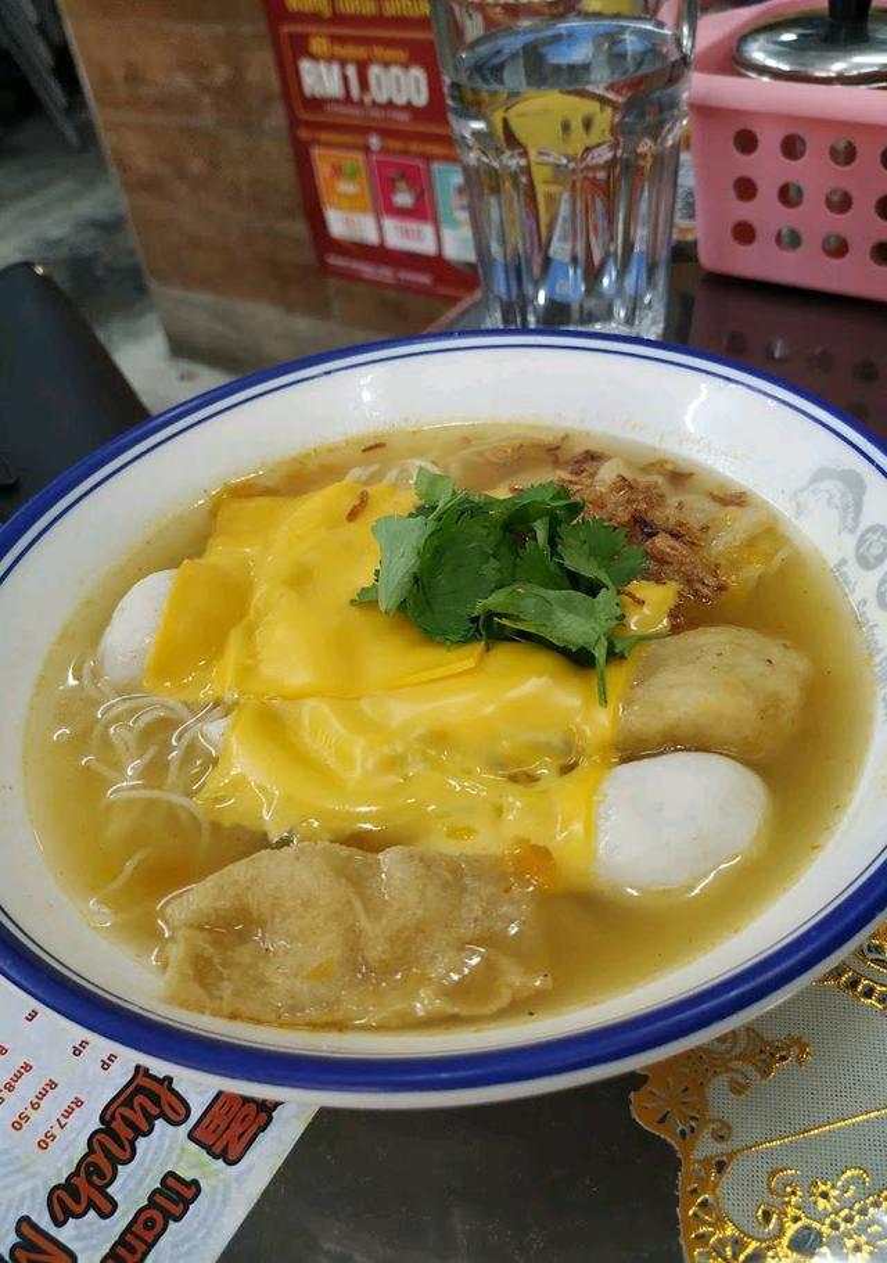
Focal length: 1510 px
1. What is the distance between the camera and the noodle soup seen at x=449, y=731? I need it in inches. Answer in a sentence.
The noodle soup seen at x=449, y=731 appears at a camera distance of 12.6 in.
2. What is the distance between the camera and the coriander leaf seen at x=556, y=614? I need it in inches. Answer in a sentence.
The coriander leaf seen at x=556, y=614 appears at a camera distance of 12.6 in.
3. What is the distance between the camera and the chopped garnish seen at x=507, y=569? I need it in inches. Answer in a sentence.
The chopped garnish seen at x=507, y=569 appears at a camera distance of 13.1 in.
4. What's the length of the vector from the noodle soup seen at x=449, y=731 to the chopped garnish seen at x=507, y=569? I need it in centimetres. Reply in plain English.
Straight-line distance, the noodle soup seen at x=449, y=731 to the chopped garnish seen at x=507, y=569: 3.9 cm.
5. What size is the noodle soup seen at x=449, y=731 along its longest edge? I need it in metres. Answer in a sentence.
Based on the photo, the length of the noodle soup seen at x=449, y=731 is estimated at 0.181 m.
